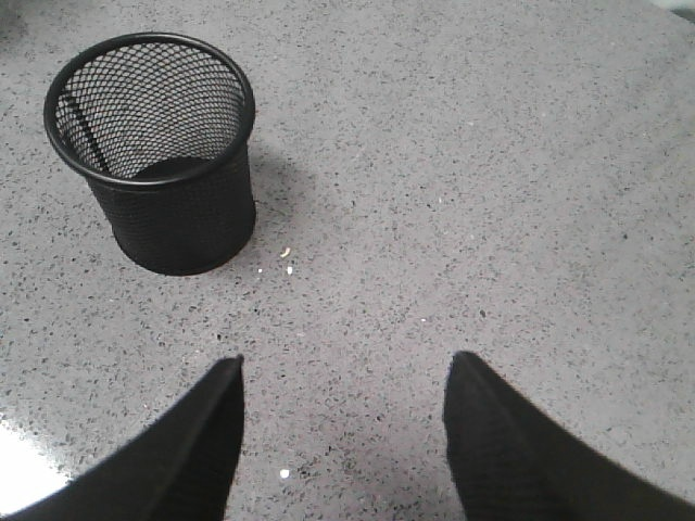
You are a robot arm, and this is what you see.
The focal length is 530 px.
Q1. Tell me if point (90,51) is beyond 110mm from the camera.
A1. yes

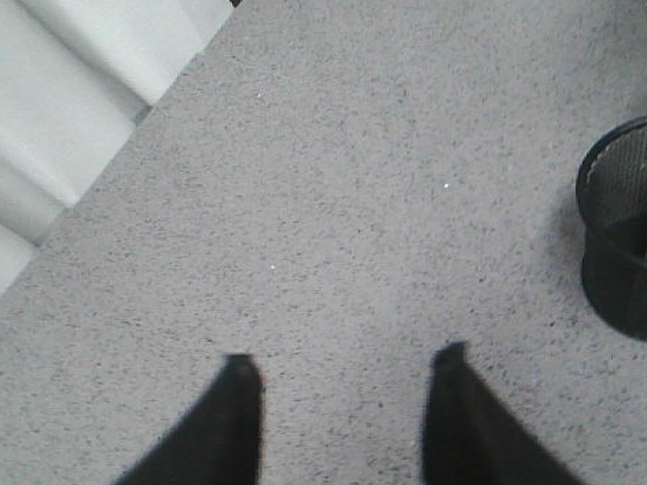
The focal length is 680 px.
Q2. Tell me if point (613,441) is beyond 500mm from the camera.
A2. no

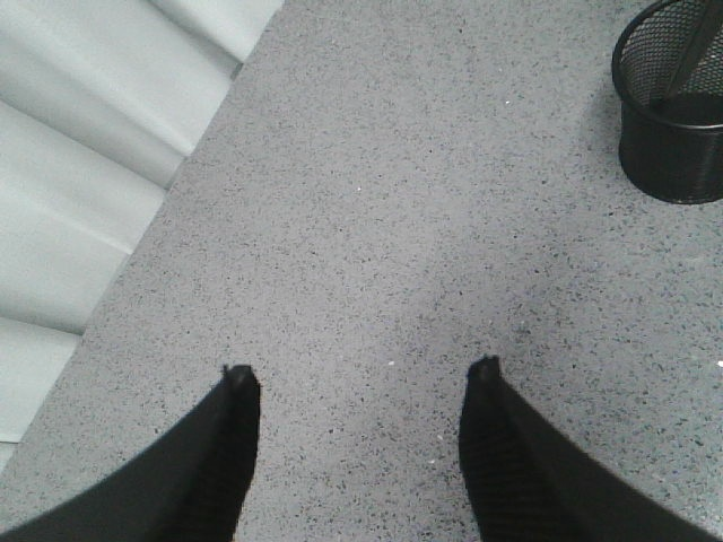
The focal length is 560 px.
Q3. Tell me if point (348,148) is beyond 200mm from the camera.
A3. yes

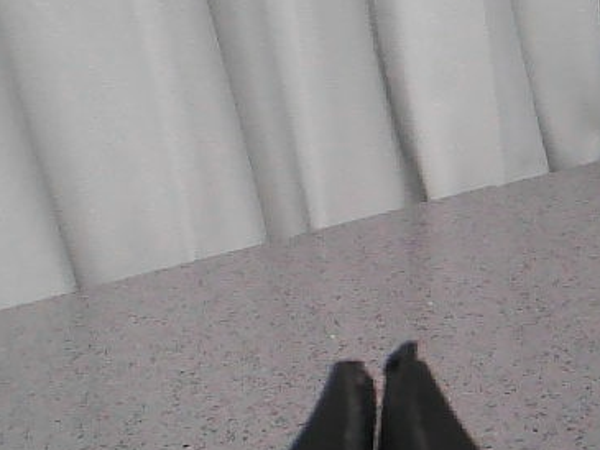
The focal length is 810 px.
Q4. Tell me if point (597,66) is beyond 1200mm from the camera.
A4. no

